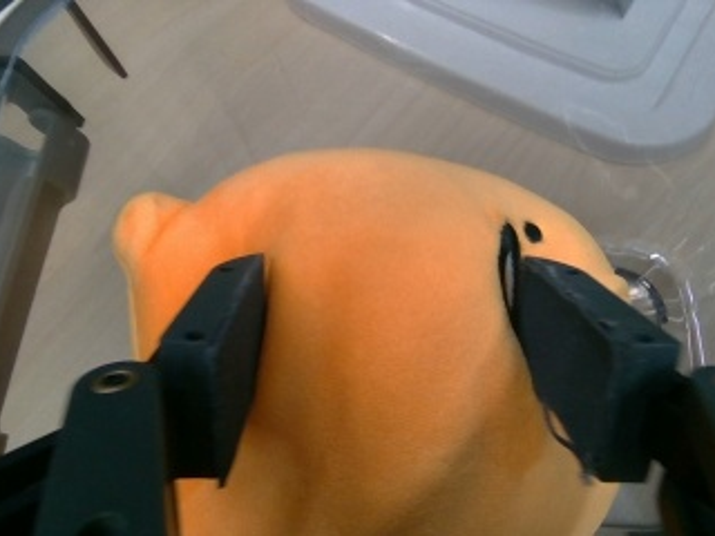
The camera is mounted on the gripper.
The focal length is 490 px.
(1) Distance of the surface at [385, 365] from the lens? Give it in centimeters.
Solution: 9.1 cm
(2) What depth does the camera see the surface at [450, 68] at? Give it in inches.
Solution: 10.1 in
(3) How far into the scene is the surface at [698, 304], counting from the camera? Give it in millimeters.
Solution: 205 mm
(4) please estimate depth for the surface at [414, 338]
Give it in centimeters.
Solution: 9.2 cm
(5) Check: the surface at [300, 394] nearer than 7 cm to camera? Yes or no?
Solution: No
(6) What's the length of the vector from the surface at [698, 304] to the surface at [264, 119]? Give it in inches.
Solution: 8.6 in
